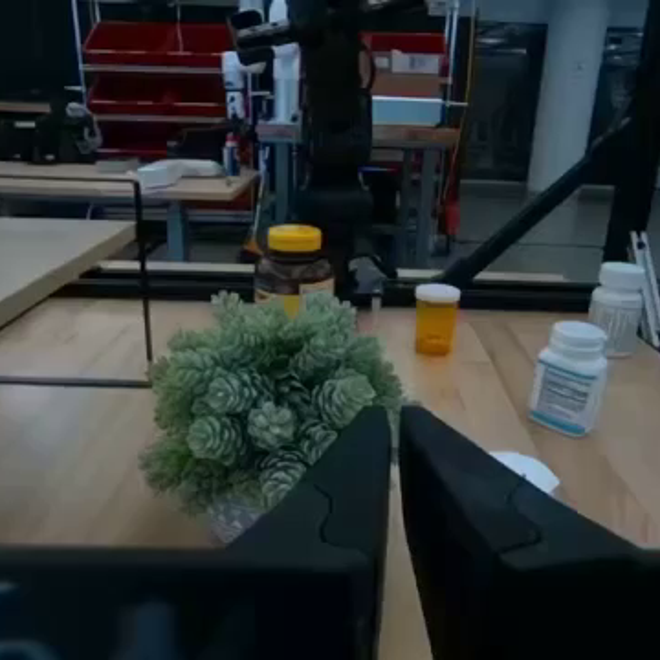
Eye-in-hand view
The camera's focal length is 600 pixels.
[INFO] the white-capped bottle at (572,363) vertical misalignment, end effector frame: Down 122 millimeters.
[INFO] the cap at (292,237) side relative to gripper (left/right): Left.
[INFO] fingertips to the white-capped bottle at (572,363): 388 millimeters.
